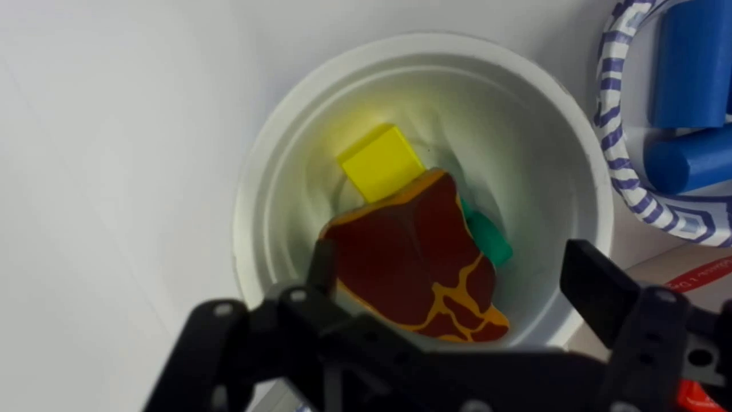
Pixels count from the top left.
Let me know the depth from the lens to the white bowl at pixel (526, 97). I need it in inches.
Looks like 6.7 inches.
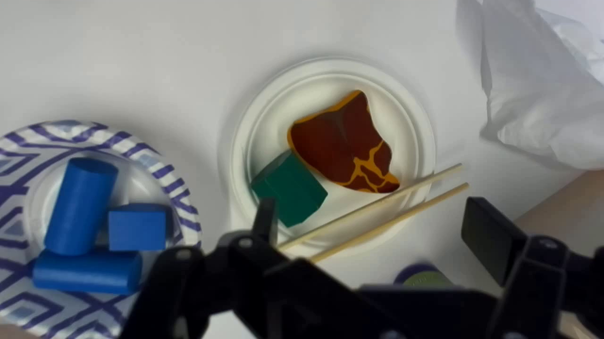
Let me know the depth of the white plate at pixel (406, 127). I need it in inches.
Looks like 10.9 inches.
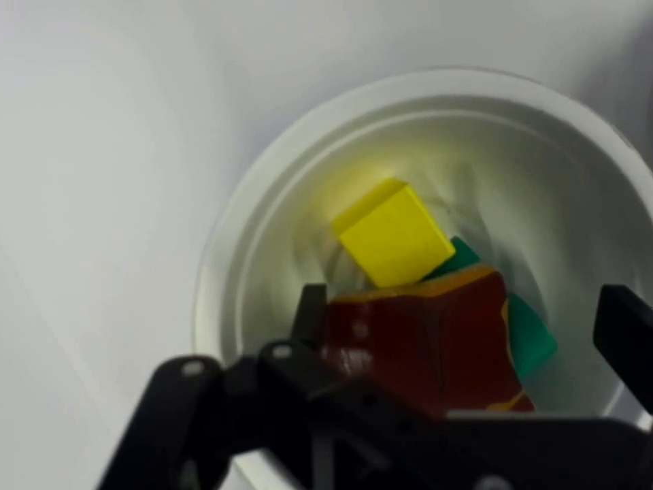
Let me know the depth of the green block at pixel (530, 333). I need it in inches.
Looks like 7.3 inches.
